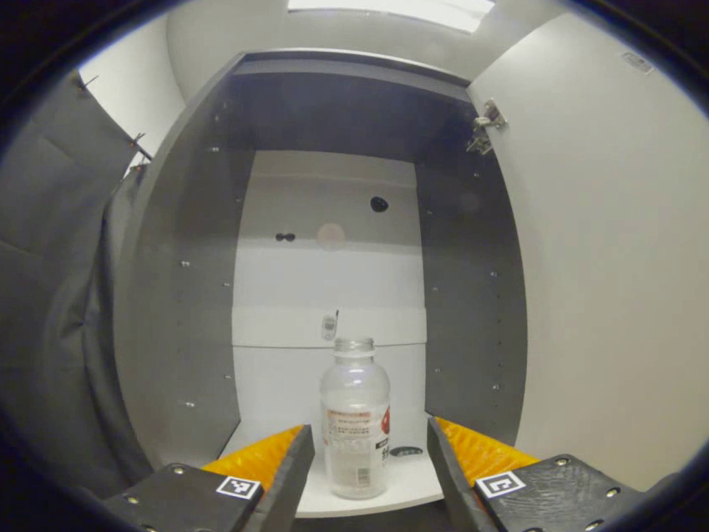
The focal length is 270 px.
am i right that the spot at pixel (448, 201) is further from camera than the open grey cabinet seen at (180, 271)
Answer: yes
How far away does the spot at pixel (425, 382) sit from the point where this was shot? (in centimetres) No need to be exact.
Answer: 47 centimetres, roughly.
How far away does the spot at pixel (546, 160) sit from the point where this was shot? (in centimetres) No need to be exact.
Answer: The depth is 21 centimetres.
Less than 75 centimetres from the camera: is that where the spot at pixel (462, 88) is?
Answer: yes
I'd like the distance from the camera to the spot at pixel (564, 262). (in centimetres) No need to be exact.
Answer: The camera is 19 centimetres from the spot at pixel (564, 262).
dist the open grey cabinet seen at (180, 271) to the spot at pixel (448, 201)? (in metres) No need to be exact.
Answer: It comes to 0.42 metres.
